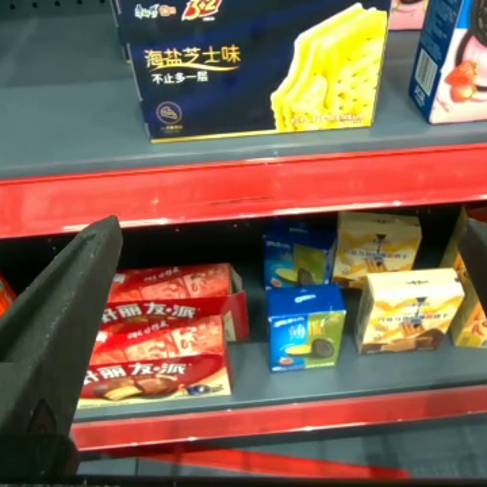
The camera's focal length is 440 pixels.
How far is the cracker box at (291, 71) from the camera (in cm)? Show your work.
True size: about 14.5 cm
Edges: (133, 71), (380, 71)
Size in the image = 380 - 133 = 247 px
Depth = focal length * true size / size in the image = 440 * 14.5 / 247 = 25.8 cm
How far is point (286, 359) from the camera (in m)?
0.556
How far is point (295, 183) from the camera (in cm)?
27.9
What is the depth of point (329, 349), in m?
0.553
